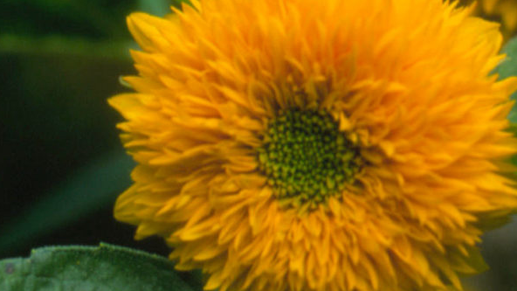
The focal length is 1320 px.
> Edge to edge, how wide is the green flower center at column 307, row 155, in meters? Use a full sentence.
The true width of the green flower center at column 307, row 155 is 0.027m.
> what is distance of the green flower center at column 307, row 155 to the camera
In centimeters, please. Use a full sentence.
The estimated depth of the green flower center at column 307, row 155 from the camera is 36.8cm.
